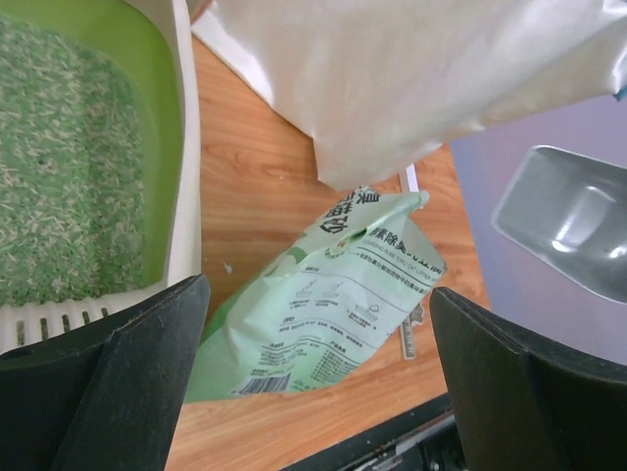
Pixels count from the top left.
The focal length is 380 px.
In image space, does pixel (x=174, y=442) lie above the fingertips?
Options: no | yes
no
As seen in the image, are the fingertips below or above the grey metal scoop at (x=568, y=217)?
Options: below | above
below
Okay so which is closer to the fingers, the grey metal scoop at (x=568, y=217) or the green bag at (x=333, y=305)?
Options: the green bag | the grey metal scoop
the grey metal scoop
